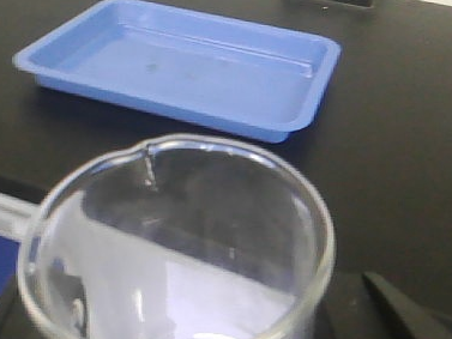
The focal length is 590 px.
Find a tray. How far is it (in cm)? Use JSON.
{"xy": [235, 77], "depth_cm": 71.3}
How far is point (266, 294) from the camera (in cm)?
12.3
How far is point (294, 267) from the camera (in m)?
0.116
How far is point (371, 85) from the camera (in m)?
0.722
